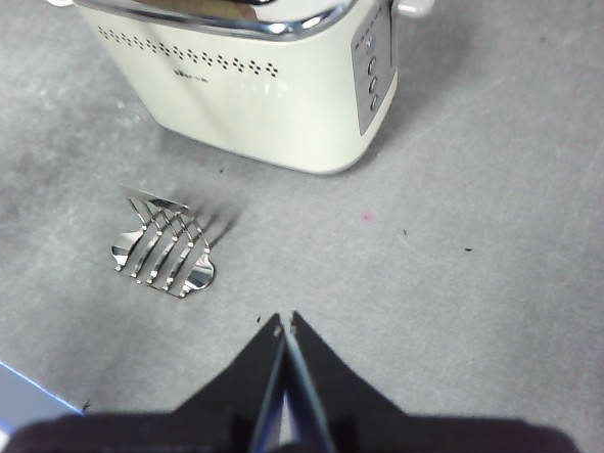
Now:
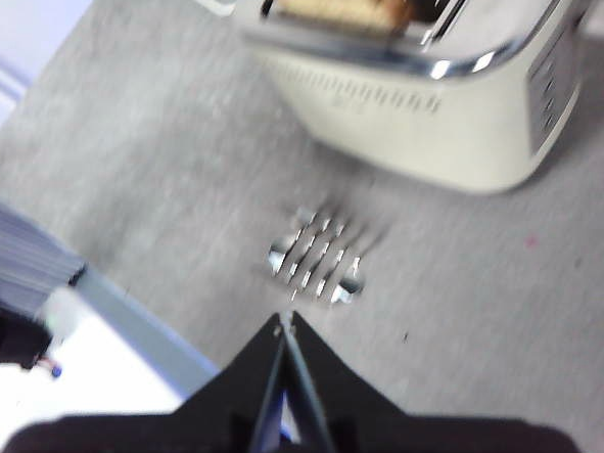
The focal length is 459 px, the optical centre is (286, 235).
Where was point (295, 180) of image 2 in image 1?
[140, 172]
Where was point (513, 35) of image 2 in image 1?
[338, 0]
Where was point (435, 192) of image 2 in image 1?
[281, 178]
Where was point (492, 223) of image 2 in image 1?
[333, 203]
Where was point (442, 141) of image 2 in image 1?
[281, 117]
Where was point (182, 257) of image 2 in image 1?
[4, 262]
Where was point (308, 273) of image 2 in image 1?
[156, 266]
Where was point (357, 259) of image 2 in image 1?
[208, 247]
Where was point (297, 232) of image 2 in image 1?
[144, 225]
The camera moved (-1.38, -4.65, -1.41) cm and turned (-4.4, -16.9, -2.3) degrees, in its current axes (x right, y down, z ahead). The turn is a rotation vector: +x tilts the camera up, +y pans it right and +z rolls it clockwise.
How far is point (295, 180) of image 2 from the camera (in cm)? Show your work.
Match in image 1: (140, 172)
Lens distortion: small
Without the rotation = (140, 172) rotated by (4.4, 16.9, 2.3) degrees = (282, 136)
Parallax in y = 136 - 180 = -44 px
Pixels from centre = 136 - 235 = -99 px
Depth = (focal length * move down - pixels from centre * move ahead) / parallax = (459 * (-4.65) - (-99) * (-1.41)) / (-44) = (-2134.35 - 139.59) / (-44) = -2273.94 / (-44) = 51.7 cm
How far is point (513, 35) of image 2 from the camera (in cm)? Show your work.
Match in image 1: (338, 0)
Lens distortion: small
Without the rotation = (338, 0) rotated by (4.4, 16.9, 2.3) degrees = (502, -65)
Parallax in y = -65 - 35 = -100 px
Pixels from centre = -65 - 235 = -300 px
Depth = (focal length * move down - pixels from centre * move ahead) / parallax = (459 * (-4.65) - (-300) * (-1.41)) / (-100) = (-2134.35 - 423) / (-100) = -2557.35 / (-100) = 25.6 cm
